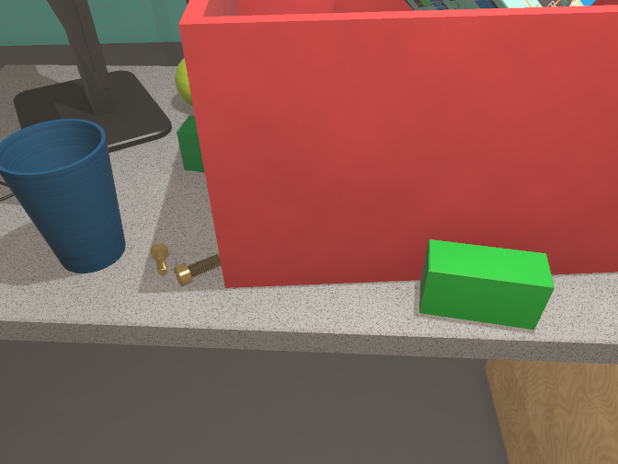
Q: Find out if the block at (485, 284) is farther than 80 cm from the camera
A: nope
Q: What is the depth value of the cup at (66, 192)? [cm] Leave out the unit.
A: 36.8
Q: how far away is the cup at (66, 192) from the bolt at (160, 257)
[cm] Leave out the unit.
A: 9.8
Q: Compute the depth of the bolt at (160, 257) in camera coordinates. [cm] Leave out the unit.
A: 43.2
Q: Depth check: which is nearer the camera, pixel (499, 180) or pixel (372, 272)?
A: pixel (499, 180)
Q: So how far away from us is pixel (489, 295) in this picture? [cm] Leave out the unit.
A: 36.8
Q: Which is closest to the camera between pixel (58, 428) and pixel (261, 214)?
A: pixel (261, 214)
